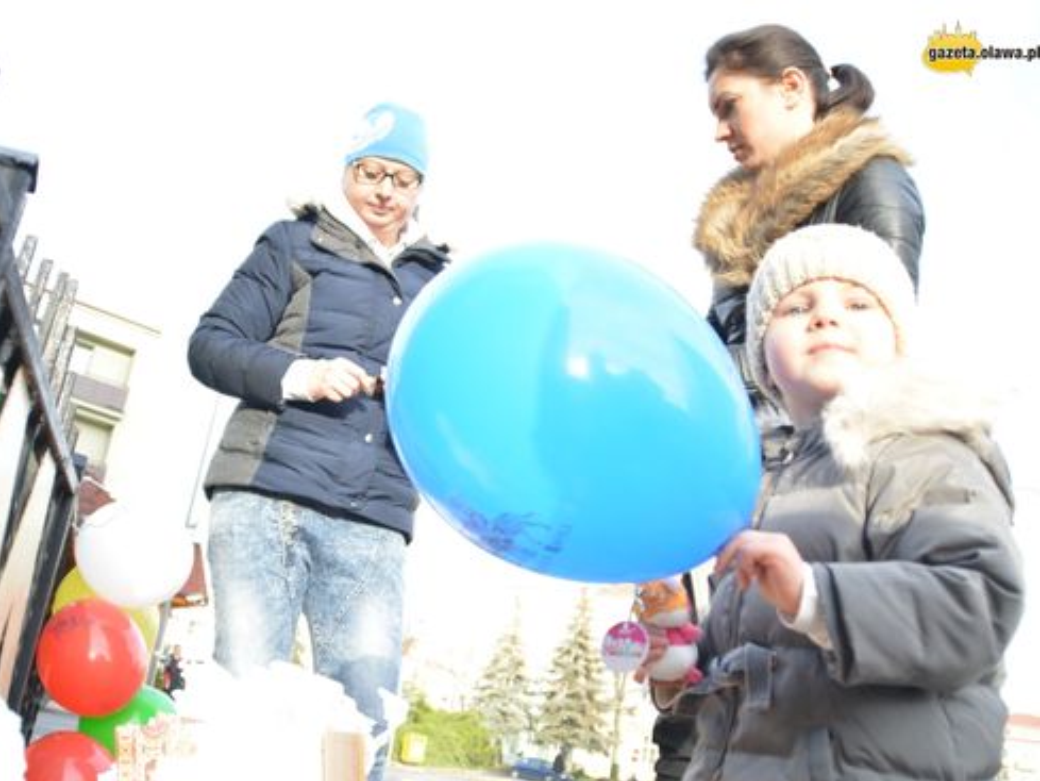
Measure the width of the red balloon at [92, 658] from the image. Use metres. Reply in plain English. 0.21 meters, roughly.
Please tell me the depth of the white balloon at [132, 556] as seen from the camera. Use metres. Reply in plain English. Close to 2.90 meters.
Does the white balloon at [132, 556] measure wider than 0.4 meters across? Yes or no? No.
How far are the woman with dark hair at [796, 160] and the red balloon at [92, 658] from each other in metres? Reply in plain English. It comes to 1.51 meters.
